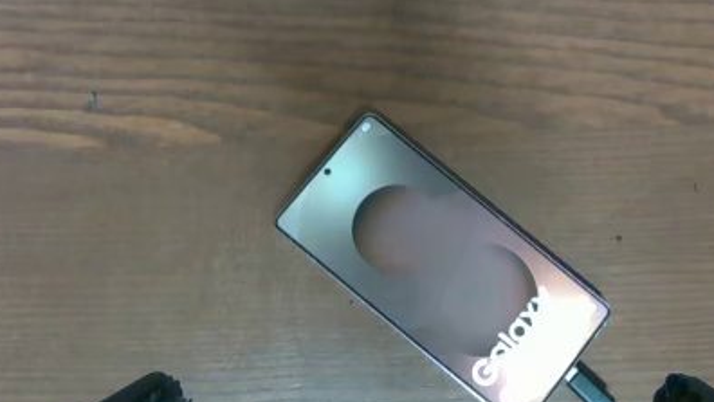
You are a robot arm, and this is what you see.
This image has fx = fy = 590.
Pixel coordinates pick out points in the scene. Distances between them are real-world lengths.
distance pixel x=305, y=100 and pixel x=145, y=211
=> 0.099m
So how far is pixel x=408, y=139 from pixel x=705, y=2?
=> 0.198m
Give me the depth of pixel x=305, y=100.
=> 0.316m
